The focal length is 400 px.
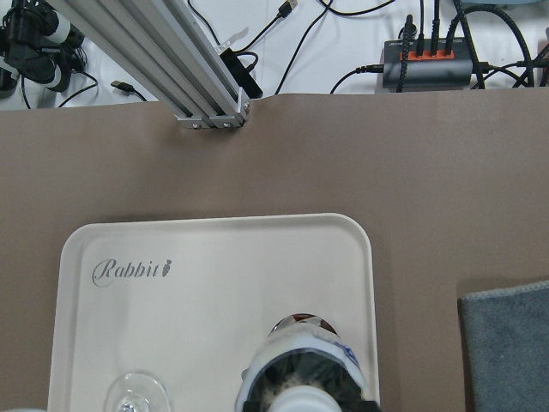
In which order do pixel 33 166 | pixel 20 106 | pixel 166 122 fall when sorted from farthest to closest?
1. pixel 20 106
2. pixel 33 166
3. pixel 166 122

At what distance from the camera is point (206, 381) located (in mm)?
357

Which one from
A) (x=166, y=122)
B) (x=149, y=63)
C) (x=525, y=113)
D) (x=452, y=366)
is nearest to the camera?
(x=149, y=63)

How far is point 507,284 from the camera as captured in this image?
0.320 meters

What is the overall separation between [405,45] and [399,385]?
1.044 ft

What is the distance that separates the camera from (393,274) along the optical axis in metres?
0.341

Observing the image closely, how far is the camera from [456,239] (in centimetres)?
33.5

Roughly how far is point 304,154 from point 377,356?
7.45 inches

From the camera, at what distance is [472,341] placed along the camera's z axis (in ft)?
1.007

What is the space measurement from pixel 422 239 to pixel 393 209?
3.5 centimetres

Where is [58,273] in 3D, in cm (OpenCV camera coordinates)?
(-22.6, 7.2, 41.4)

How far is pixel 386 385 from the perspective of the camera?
326mm

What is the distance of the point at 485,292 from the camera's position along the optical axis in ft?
1.018

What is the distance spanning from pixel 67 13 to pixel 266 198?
0.214 metres

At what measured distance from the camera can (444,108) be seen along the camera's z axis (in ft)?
1.176

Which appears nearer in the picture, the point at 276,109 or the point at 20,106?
the point at 276,109

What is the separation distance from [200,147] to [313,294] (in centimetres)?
18.5

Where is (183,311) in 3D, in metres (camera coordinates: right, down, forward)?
(-0.087, 0.101, 0.375)

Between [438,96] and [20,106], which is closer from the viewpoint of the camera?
[438,96]

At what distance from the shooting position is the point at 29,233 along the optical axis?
43.1 centimetres

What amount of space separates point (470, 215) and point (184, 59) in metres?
0.262

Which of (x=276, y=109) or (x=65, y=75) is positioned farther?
(x=65, y=75)

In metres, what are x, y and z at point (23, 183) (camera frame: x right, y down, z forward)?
(-0.284, -0.024, 0.446)
